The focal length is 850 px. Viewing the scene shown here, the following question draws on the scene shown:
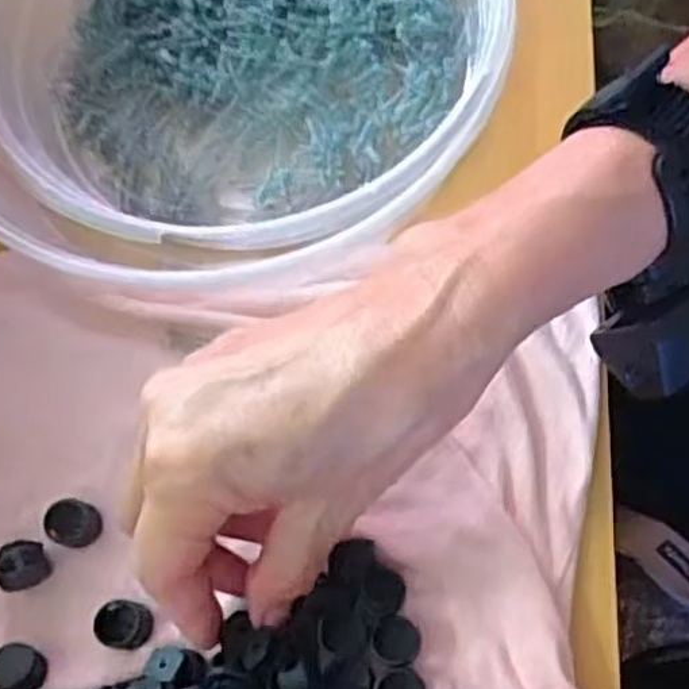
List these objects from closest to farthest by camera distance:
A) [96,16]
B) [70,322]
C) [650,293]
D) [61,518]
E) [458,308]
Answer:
[458,308] < [650,293] < [61,518] < [70,322] < [96,16]

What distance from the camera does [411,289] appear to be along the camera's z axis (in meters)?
0.241

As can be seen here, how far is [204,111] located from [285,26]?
0.159ft

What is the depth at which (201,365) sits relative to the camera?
254mm

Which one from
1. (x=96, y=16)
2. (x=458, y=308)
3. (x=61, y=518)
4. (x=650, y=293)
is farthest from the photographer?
(x=96, y=16)

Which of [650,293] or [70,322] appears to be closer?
[650,293]

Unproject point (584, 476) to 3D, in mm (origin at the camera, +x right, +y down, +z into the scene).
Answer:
(87, 47, 297)

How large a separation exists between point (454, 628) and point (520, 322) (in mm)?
118

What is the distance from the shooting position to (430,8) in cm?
37.6

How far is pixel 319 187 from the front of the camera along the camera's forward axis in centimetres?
36.1

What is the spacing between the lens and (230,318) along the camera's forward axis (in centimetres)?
34.7

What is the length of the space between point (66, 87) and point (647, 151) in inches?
10.16

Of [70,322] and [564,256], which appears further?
[70,322]

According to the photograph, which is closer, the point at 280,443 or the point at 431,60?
the point at 280,443

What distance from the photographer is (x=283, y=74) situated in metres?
0.382

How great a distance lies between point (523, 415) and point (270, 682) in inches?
5.10

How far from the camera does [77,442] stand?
1.129 feet

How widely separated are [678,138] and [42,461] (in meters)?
0.253

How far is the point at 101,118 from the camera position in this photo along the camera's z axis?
393 millimetres

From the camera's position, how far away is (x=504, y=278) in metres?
0.232

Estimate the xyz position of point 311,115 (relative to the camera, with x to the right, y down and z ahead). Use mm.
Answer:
(-10, -89, 371)

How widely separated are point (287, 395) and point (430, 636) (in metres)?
0.111

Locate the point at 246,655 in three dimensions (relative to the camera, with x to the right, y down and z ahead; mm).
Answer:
(-32, 102, 278)
